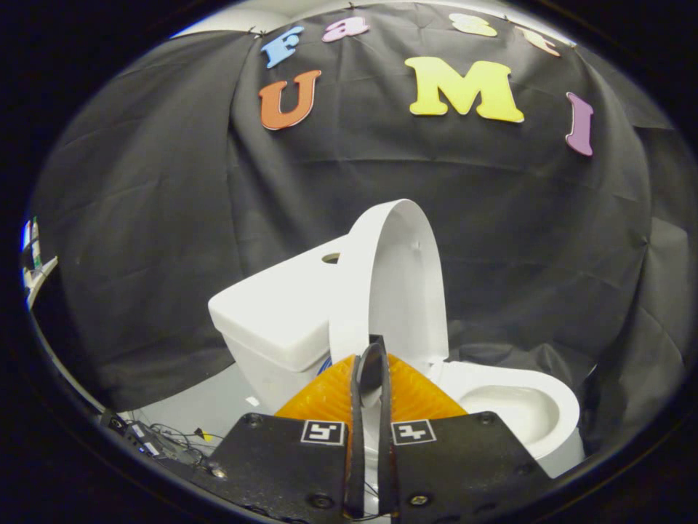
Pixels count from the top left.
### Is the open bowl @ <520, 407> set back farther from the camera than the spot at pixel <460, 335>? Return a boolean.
False

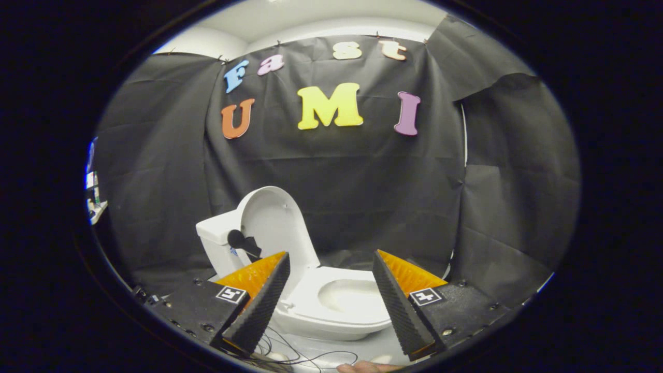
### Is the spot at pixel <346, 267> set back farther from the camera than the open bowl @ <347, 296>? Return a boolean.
True

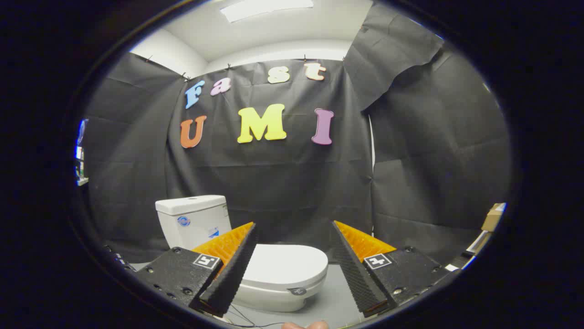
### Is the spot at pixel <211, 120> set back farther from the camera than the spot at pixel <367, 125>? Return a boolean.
True

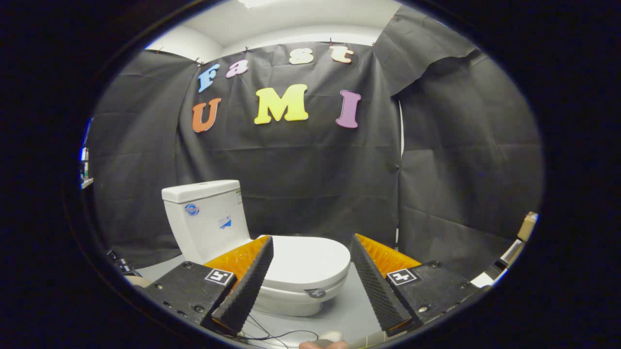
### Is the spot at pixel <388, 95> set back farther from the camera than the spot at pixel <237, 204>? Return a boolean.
True

